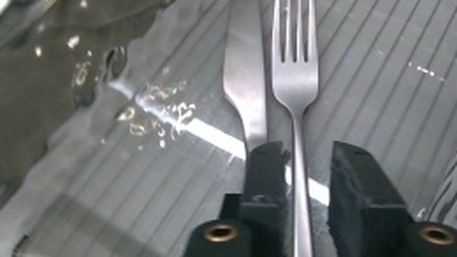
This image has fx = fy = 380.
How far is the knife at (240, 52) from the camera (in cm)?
20.1
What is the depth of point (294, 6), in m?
0.21
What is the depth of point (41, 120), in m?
0.15
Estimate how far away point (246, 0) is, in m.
0.21
